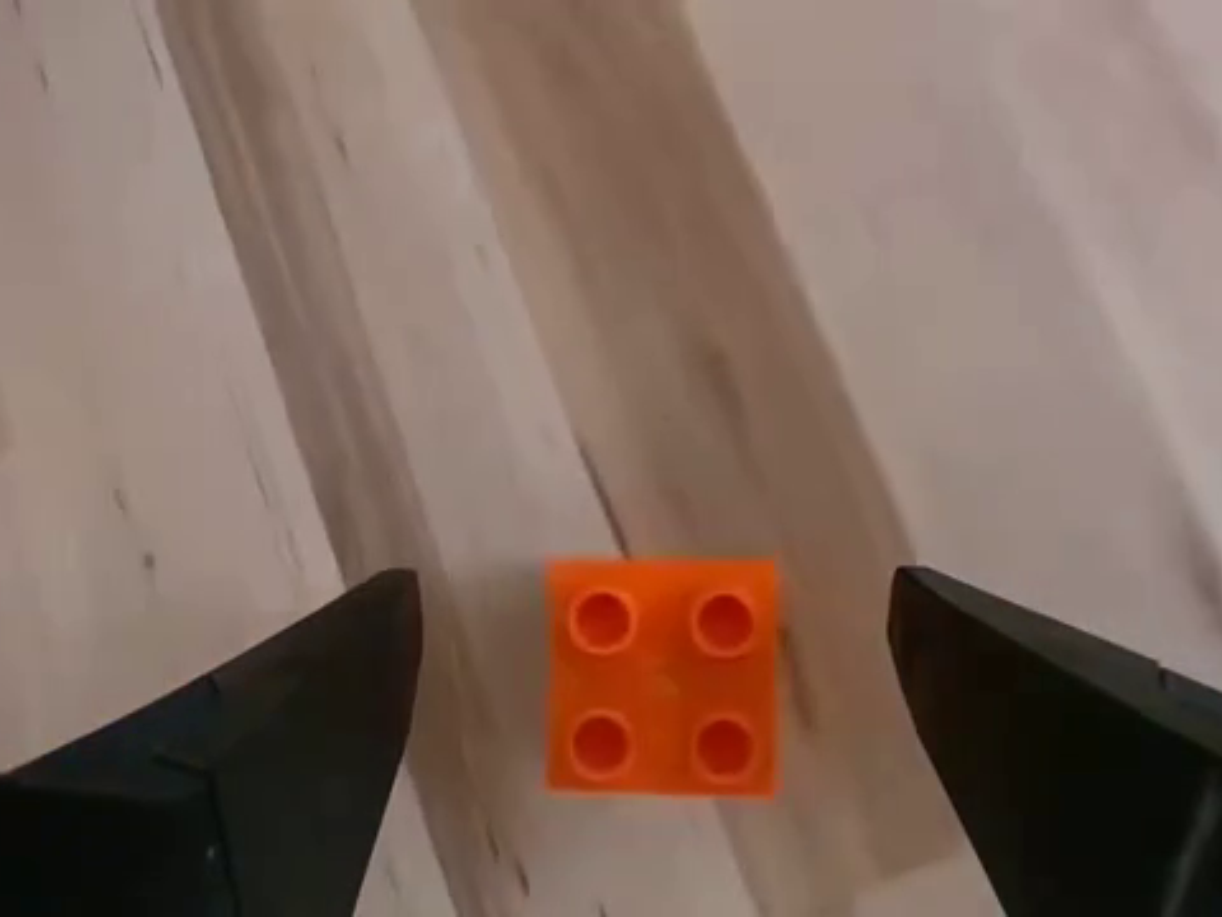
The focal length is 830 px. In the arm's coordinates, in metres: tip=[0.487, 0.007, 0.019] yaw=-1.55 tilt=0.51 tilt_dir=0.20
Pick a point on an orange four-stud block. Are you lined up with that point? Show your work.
Orange four-stud block: at (665, 676)
Spot straight below the gripper: (665, 598)
Offset right in the picture ≈ 0.000 m
Offset up in the picture ≈ -0.010 m
Picture right, in the arm's axes = (cos(yaw), sin(yaw)) = (cos(-1.55), sin(-1.55)) = (0.021, -1.000)
Picture up, in the arm's axes = (-sin(yaw), cos(yaw)) = (1.000, 0.021)
Move = offset right * picture right + offset up * picture up = 0.000 * (0.021, -1.000) + (-0.010) * (1.000, 0.021) = (-0.010, 0.000) m
Goal = tip + move = (0.487, 0.007) + (-0.010, 0.000) = (0.477, 0.007) m
Length of the move = sqrt((-0.010)^2 + 0.000^2) = 0.010 m
Lined up (within 0.02 m)? 0.010 < 0.02, so yes
